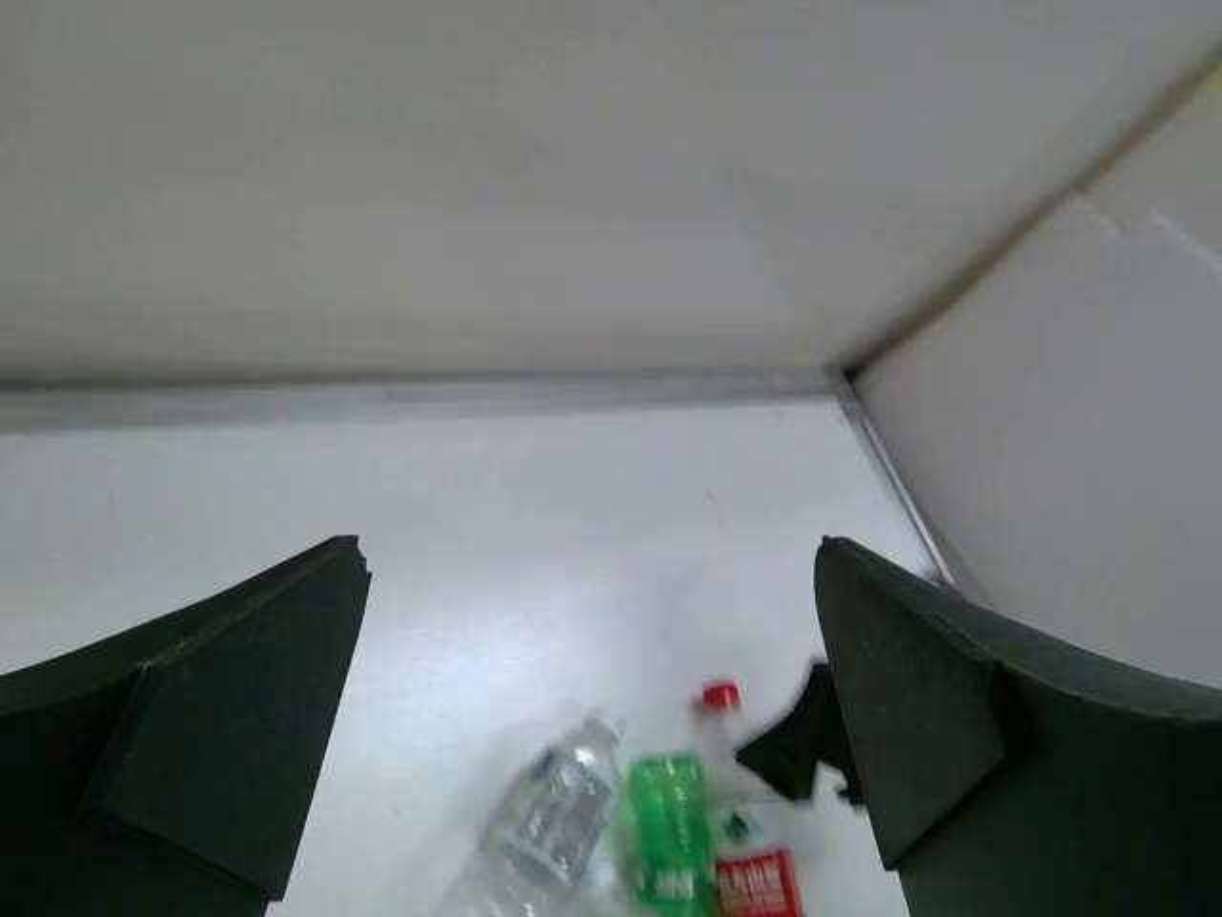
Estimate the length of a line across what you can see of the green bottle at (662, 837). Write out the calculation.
Physical size ≈ 5.8 cm
Edges: (633, 841), (709, 833)
Size in pixels = √((709 − 633)² + (841 − 833)²) = 76 px
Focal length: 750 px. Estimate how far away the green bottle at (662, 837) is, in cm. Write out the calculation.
Distance from the camera = focal length × physical size / size in pixels = 750 × 5.8 / 76 = 57.2 cm
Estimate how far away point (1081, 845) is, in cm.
6.6
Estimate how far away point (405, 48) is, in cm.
44.7
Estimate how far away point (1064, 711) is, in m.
0.066
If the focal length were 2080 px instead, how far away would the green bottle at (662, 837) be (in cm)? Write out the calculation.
Distance from the camera = focal length × physical size / size in pixels = 2080 × 5.8 / 76 = 158.7 cm
